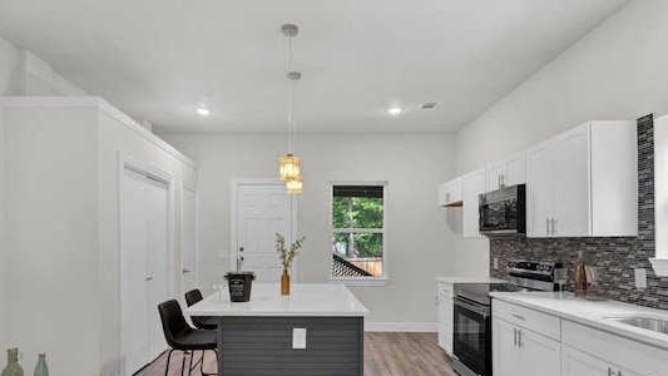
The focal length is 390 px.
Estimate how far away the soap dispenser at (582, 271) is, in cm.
291.8
